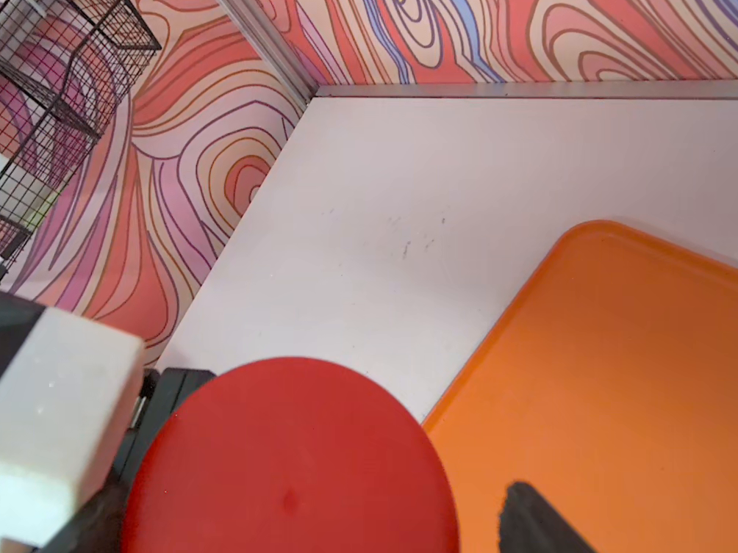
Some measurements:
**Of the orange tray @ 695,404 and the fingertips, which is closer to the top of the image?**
The orange tray @ 695,404

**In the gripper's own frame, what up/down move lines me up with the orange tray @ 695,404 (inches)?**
6.6 down

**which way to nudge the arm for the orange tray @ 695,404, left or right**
right

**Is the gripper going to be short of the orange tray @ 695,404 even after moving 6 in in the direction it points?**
Yes

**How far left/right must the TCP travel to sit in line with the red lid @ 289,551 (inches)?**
0.2 left

